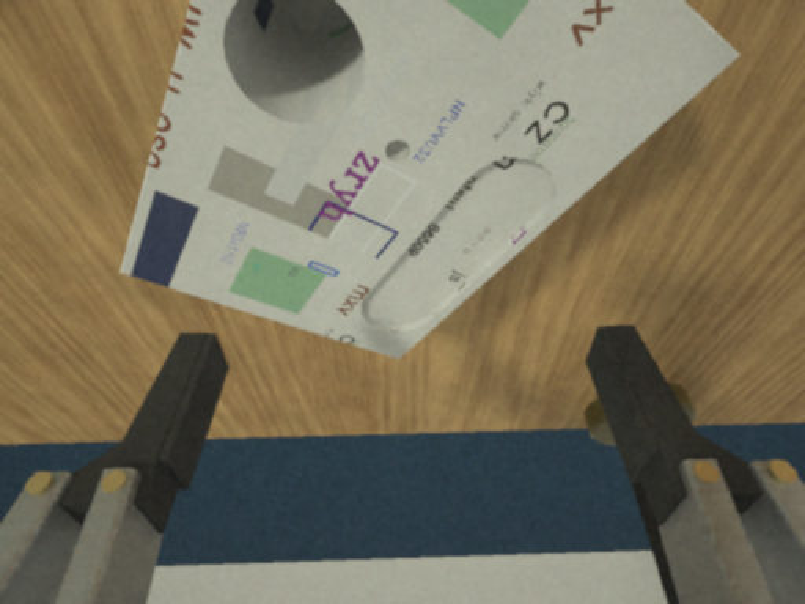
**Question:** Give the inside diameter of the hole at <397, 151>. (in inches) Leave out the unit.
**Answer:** 0.3

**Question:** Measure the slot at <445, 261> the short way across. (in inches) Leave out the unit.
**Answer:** 1.3

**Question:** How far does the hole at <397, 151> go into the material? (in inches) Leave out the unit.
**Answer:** 0.2

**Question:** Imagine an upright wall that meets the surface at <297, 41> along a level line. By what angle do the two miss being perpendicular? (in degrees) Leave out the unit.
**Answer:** 90

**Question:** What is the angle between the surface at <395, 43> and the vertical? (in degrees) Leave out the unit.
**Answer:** 90

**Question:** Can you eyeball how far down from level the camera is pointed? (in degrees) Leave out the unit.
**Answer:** 39

